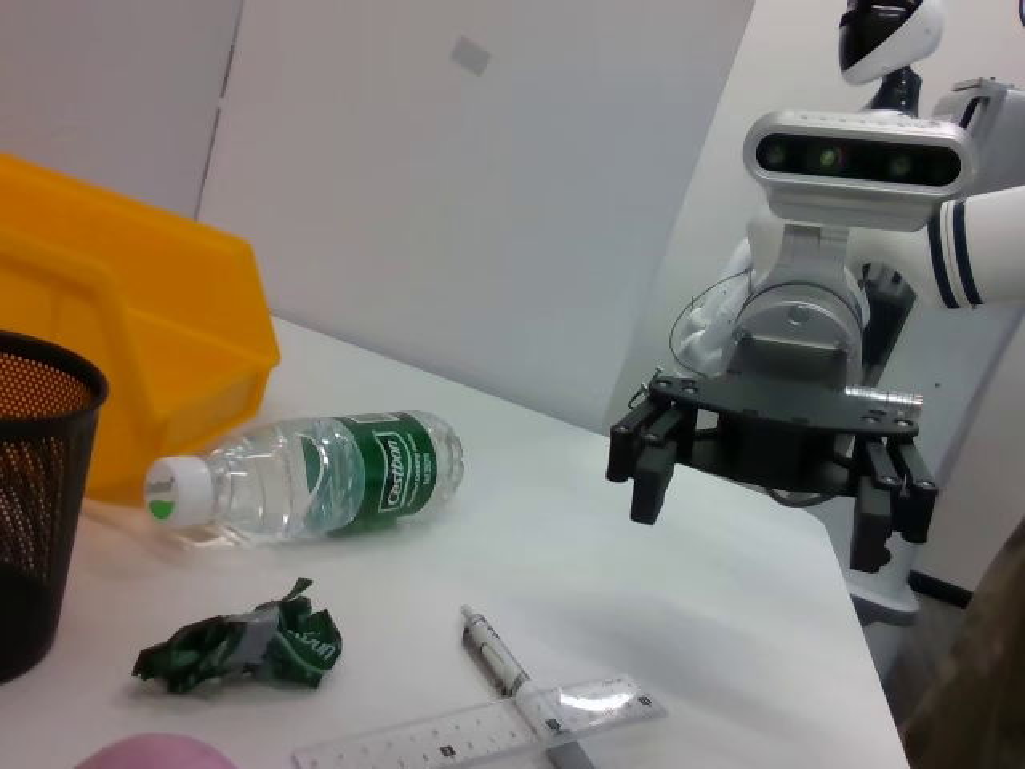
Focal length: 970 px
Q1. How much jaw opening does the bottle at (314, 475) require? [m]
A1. Best guess: 0.062 metres.

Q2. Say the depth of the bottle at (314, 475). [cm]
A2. Somewhere near 47.9 centimetres.

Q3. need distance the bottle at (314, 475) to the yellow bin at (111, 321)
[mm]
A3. Straight line: 117 millimetres.

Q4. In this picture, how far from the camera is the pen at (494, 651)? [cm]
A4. I'd say 44.4 centimetres.

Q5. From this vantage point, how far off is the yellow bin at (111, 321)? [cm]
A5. About 43.4 centimetres.

